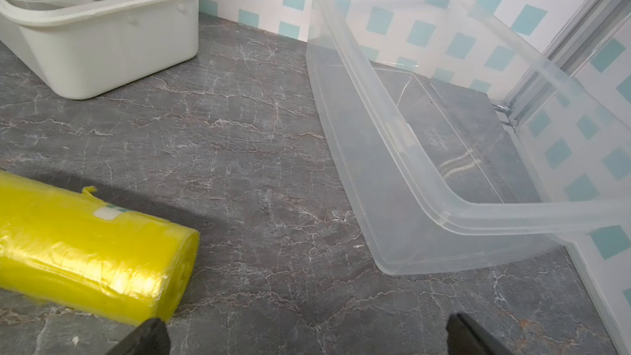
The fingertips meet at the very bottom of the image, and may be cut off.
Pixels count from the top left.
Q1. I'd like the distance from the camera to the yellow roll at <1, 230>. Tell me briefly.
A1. 13.1 cm from the camera.

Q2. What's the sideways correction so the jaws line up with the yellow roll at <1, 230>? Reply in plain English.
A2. Roughly 13.9 cm to the left for the yellow roll at <1, 230>.

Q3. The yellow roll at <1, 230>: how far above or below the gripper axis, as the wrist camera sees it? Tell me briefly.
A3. Jog 0.9 cm up.

